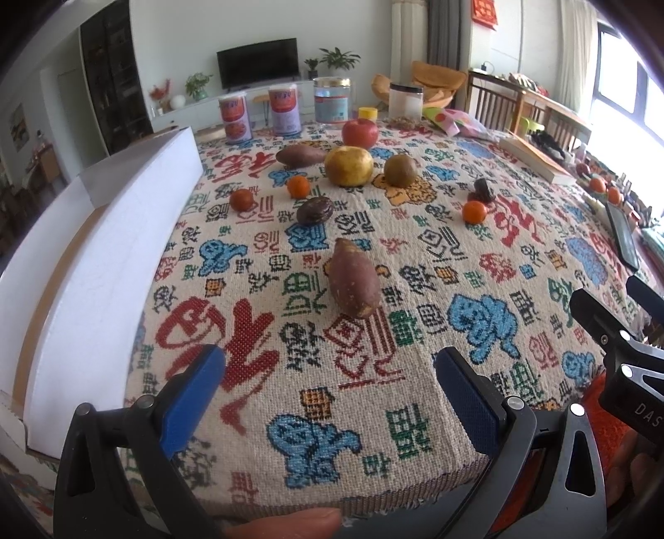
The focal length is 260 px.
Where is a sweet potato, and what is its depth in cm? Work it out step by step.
Location: (354, 276)
Edges: (328, 284), (377, 272)
Apparent size = sqrt((377 - 328)^2 + (284 - 272)^2) = 50 px
Real size ≈ 3.8 cm
Depth = focal length * real size / apparent size = 260 * 3.8 / 50 = 19.8 cm
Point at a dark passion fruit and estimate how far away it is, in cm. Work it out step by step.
Location: (315, 210)
Edges: (296, 215), (333, 206)
Apparent size = sqrt((333 - 296)^2 + (215 - 206)^2) = 38 px
Real size ≈ 4.2 cm
Depth = focal length * real size / apparent size = 260 * 4.2 / 38 = 28.7 cm
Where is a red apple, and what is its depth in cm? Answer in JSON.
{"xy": [360, 132], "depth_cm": 39.2}
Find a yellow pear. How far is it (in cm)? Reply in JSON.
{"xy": [347, 165], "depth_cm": 30.5}
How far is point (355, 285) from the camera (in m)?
0.182
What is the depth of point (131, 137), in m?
2.055
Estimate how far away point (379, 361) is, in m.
0.179
